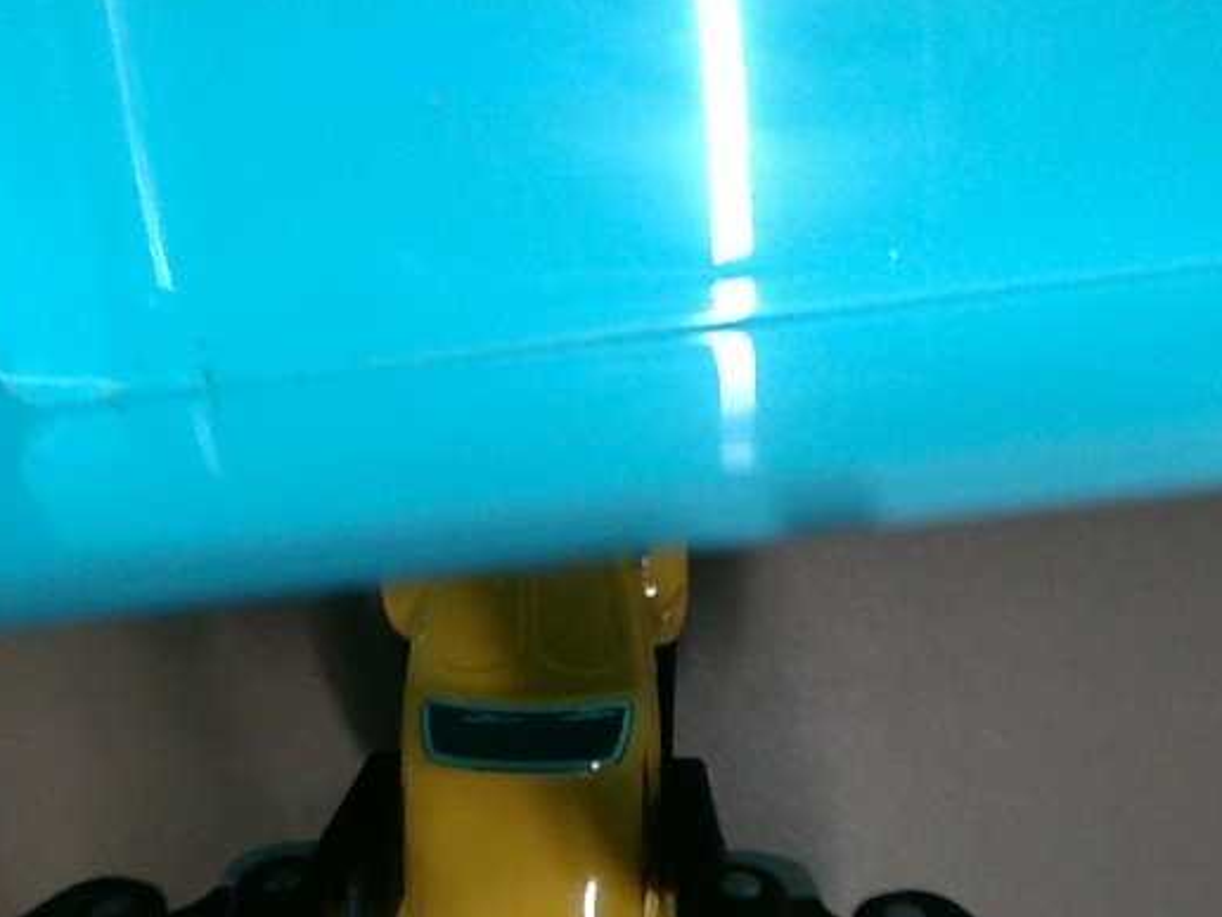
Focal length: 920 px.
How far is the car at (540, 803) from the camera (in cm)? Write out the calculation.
Physical size: about 3.6 cm
Endpoints: (403, 808), (659, 799)
Apparent size = sqrt((659 - 403)^2 + (808 - 799)^2) = 256 px
Depth = focal length * physical size / apparent size = 920 * 3.6 / 256 = 12.9 cm
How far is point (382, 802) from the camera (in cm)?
14.2
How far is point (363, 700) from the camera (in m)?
0.17
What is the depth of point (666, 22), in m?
0.15
